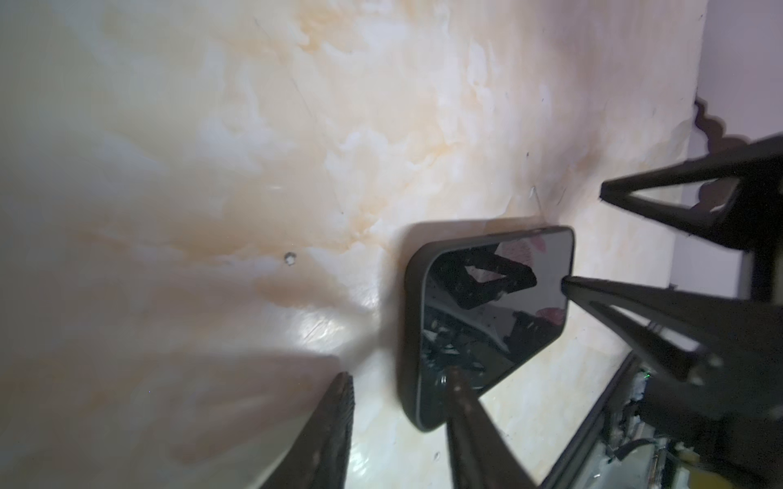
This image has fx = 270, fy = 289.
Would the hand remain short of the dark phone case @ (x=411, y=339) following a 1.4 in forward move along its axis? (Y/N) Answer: N
